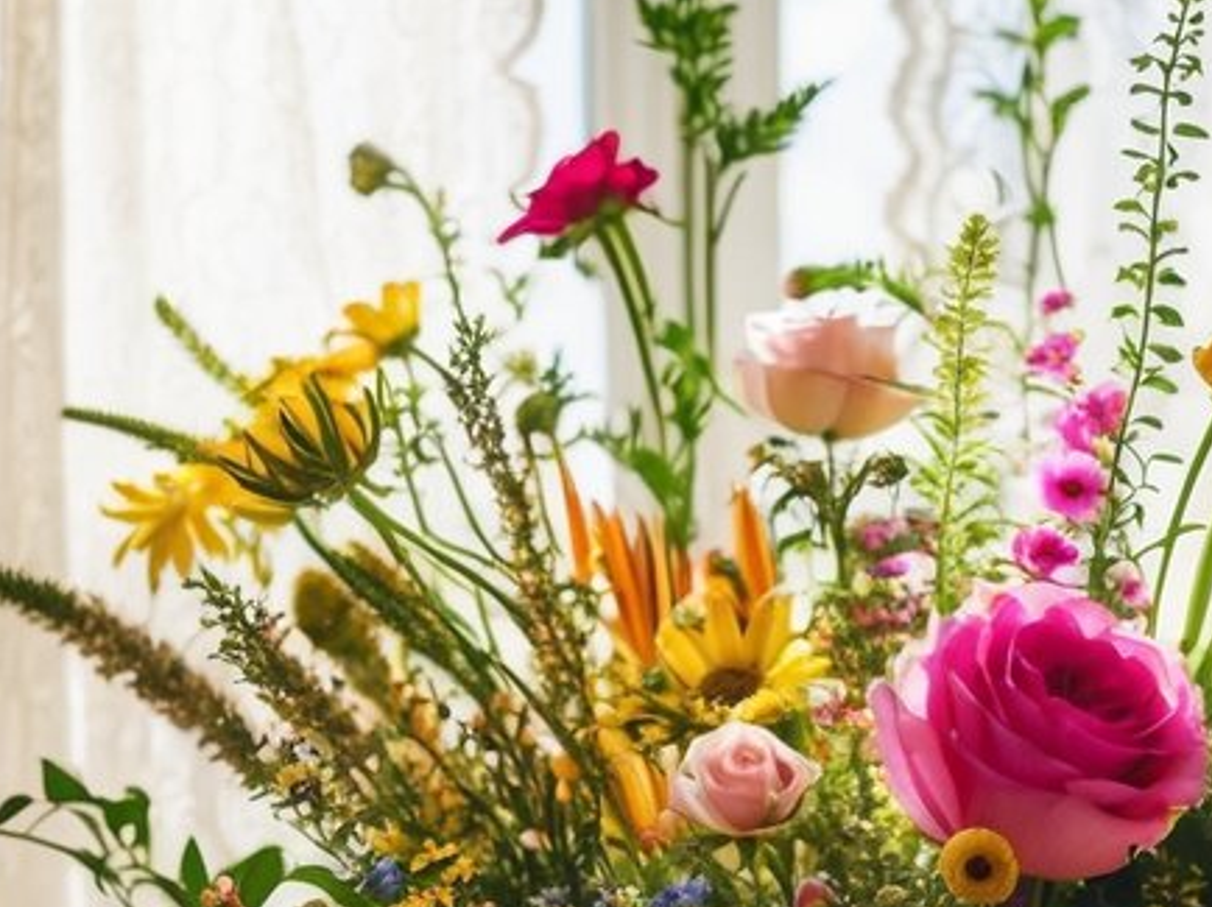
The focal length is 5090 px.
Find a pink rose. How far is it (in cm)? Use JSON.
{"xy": [1043, 732], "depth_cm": 141.3}
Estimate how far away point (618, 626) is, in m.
1.608
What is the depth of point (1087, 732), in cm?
141.3
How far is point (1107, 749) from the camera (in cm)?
141.5
